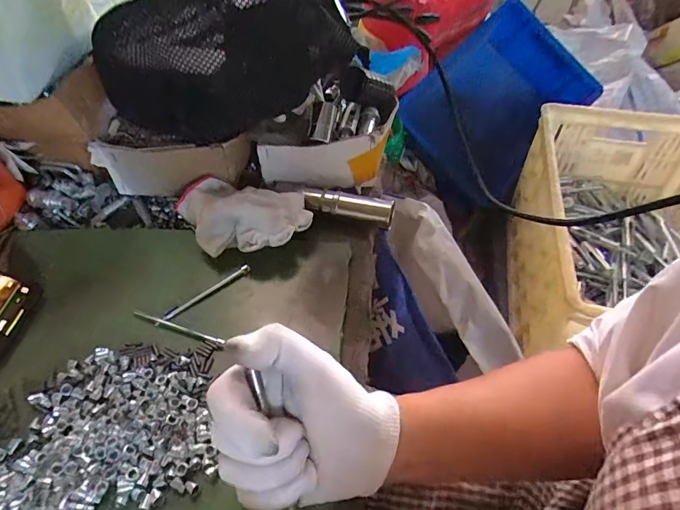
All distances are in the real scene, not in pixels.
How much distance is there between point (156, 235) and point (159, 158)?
0.075 m

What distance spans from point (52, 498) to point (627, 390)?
1.153ft

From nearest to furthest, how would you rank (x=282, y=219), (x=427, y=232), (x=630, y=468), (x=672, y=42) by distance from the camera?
(x=630, y=468) < (x=282, y=219) < (x=427, y=232) < (x=672, y=42)

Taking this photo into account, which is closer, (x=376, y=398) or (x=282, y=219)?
(x=376, y=398)

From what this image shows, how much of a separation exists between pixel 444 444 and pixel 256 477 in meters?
0.120

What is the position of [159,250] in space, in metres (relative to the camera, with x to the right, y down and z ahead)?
(-0.168, -0.004, 0.396)

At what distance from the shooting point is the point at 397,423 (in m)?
0.251

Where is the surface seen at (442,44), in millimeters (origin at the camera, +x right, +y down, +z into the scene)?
(234, -480, 969)

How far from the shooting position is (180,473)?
0.898 feet

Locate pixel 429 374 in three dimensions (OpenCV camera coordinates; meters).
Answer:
(0.124, 0.165, 0.588)

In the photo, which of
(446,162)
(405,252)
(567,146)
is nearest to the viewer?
(405,252)

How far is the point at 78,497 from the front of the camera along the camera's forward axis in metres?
0.266

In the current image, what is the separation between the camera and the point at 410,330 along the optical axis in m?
0.599

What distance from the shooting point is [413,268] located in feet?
2.351

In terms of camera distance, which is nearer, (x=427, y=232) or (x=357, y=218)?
(x=357, y=218)

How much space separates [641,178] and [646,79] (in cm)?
41.2

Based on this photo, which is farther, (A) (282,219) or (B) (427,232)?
(B) (427,232)

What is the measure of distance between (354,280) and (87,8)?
0.378 metres

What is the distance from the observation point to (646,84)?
107.7cm

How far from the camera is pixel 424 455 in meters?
0.267

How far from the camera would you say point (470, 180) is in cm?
94.7

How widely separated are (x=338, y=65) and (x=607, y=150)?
2.080 ft

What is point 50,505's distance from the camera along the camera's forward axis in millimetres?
264
